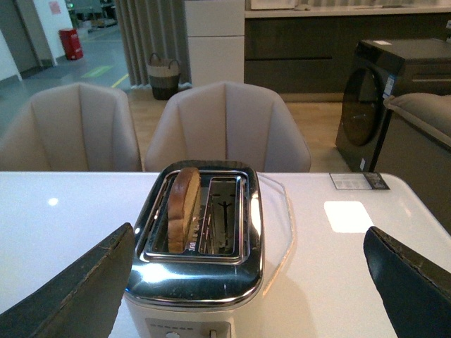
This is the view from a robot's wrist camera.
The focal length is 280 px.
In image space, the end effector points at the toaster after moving down.
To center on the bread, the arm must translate left.
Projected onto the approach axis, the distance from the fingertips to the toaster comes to 10.1 cm.
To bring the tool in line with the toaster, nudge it left.
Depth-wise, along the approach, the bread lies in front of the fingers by 17.5 cm.
